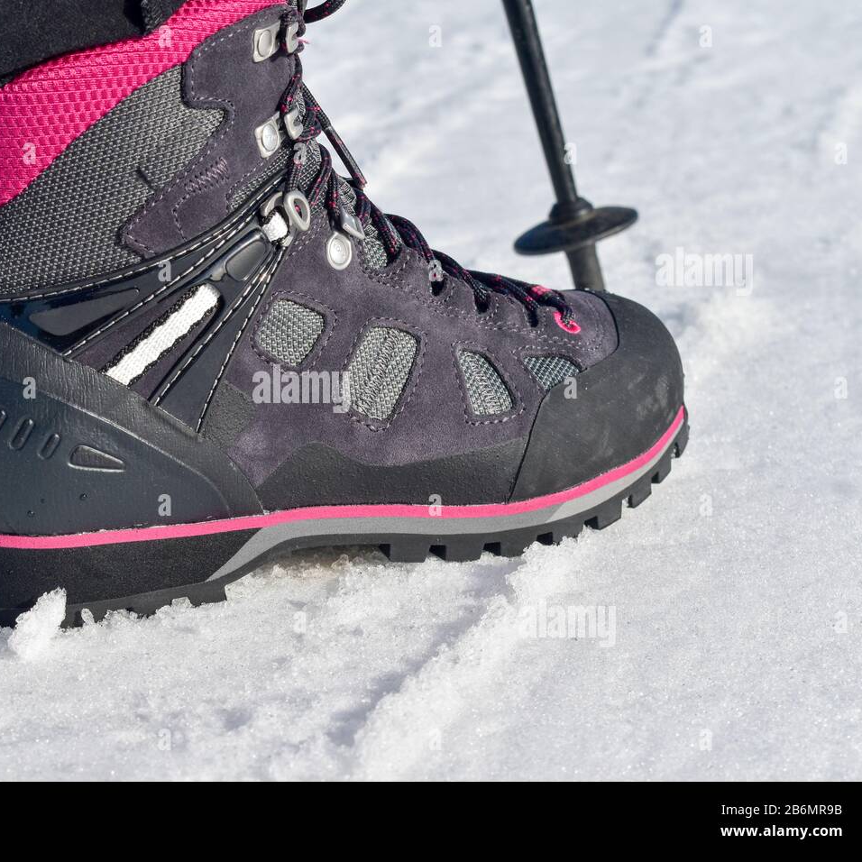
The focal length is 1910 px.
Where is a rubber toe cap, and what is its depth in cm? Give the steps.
Position in the image: (606, 407)
Edges: (527, 499), (667, 332)
Apparent size = sqrt((667 - 527)^2 + (499 - 332)^2) = 218 px
True size ≈ 8.7 cm
Depth = focal length * true size / apparent size = 1910 * 8.7 / 218 = 76.2 cm
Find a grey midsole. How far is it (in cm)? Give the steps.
Position in the image: (429, 525)
Edges: (211, 577), (661, 457)
Apparent size = sqrt((661 - 211)^2 + (577 - 457)^2) = 466 px
True size ≈ 17.9 cm
Depth = focal length * true size / apparent size = 1910 * 17.9 / 466 = 73.4 cm
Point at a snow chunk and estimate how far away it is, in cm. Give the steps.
Position in the image: (39, 627)
Edges: (19, 655), (63, 590)
Apparent size = sqrt((63 - 19)^2 + (655 - 590)^2) = 78 px
True size ≈ 2.8 cm
Depth = focal length * true size / apparent size = 1910 * 2.8 / 78 = 68.6 cm
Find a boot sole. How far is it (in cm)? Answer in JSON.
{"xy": [254, 543], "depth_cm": 71.8}
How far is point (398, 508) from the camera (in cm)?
73.3
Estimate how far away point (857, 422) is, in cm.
85.1
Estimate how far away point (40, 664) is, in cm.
68.6
